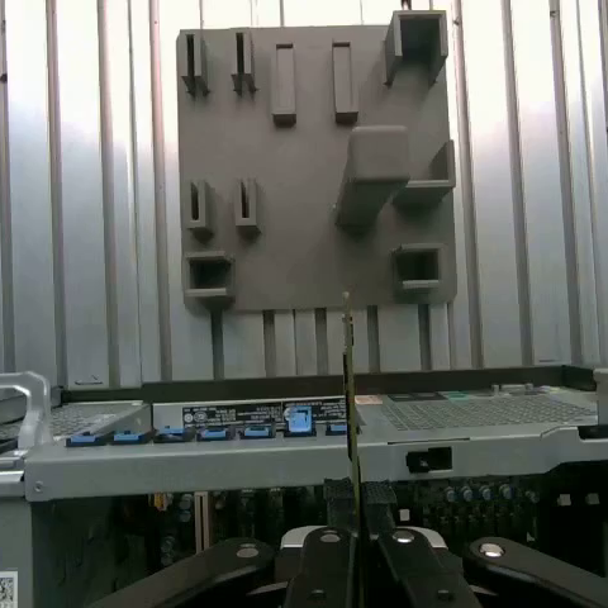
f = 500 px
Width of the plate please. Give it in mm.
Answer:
Maybe 202 millimeters.
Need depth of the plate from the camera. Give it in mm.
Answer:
Close to 381 millimeters.
